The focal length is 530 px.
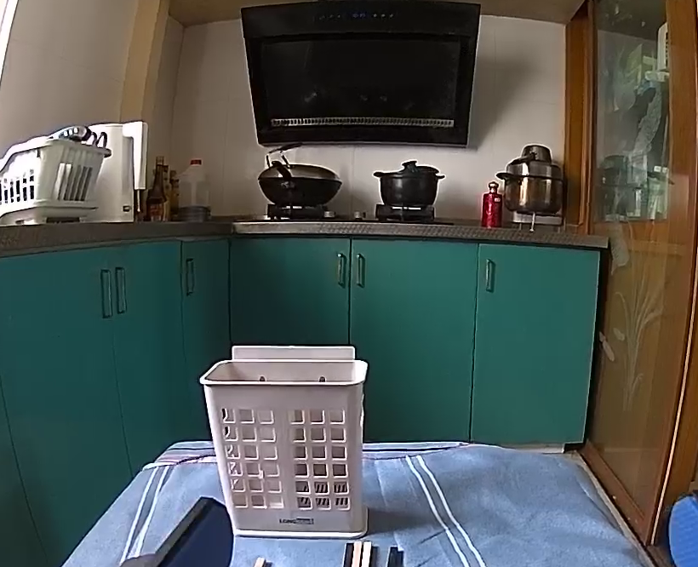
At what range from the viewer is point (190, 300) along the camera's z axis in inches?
58.57

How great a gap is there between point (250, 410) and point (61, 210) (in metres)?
0.830

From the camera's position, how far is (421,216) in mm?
1935

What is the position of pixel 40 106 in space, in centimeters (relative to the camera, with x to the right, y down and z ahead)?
(-101.9, -58.7, 141.5)

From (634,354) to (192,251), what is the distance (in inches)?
52.37

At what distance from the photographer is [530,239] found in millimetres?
1659

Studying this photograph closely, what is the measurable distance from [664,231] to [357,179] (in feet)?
4.289

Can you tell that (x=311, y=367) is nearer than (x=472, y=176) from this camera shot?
Yes

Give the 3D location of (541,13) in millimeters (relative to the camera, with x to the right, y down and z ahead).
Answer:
(784, -1236, 2003)

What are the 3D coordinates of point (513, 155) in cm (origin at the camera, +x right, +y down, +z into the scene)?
(69.0, -56.9, 214.8)

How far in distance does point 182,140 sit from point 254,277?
93.3 cm

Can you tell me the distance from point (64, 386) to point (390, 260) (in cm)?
111.4

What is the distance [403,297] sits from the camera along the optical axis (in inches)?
68.18

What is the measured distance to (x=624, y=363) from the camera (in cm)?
142.9

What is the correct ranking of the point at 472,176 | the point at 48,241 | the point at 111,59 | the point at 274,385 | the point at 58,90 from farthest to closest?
the point at 472,176 → the point at 111,59 → the point at 58,90 → the point at 48,241 → the point at 274,385

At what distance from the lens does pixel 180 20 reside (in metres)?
2.185

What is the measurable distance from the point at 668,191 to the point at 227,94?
1.861 metres

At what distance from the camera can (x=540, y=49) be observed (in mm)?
2096

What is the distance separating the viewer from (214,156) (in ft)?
7.461

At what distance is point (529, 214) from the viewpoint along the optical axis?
2024 millimetres

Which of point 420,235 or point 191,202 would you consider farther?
point 191,202

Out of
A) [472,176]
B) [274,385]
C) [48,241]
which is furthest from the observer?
[472,176]
